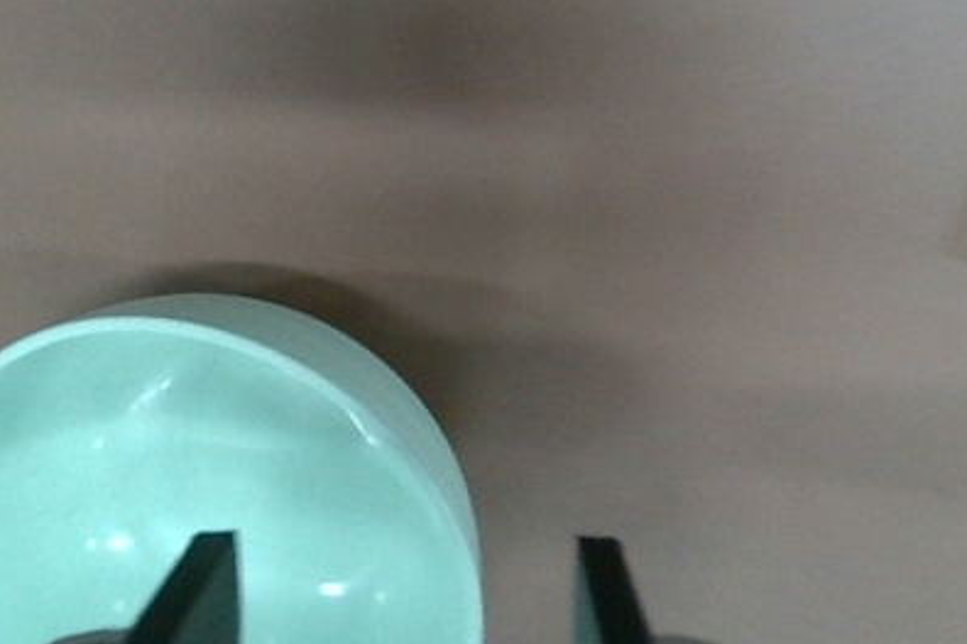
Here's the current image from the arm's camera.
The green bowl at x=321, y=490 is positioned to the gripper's left.
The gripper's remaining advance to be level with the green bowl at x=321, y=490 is 8.8cm.
